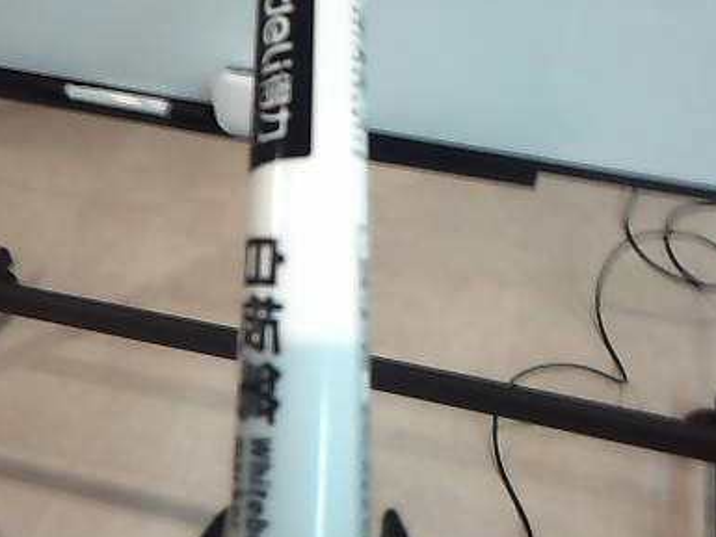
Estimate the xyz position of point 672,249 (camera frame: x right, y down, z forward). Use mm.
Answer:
(596, -35, 1587)

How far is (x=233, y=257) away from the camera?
162.7 cm

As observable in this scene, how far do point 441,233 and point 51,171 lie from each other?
0.85 metres

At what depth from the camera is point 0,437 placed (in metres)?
1.37

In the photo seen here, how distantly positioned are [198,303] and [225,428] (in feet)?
0.91

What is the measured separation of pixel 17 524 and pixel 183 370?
32.6 cm

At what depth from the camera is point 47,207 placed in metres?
1.75

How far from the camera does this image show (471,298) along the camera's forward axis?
1.53 m

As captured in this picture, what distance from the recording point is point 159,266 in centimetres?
161.5

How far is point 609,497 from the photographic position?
1.24 metres

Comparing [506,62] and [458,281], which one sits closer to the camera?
[506,62]

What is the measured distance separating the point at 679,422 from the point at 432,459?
17.67 inches

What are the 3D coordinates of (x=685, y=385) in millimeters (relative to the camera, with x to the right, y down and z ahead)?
(529, 189, 1373)

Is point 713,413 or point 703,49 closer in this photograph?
point 703,49

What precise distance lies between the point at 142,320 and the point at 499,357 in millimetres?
630

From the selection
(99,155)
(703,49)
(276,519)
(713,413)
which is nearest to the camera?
(276,519)

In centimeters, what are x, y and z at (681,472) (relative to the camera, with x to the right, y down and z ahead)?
(47.8, 30.1, 126.6)

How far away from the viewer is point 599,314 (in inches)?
58.49

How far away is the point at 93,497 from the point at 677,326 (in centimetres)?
98.2

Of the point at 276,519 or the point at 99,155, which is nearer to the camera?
the point at 276,519

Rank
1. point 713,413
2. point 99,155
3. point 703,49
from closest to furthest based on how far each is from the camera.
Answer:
point 703,49 → point 713,413 → point 99,155

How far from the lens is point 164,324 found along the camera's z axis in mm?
1052

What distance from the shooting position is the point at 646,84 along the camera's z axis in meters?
0.65
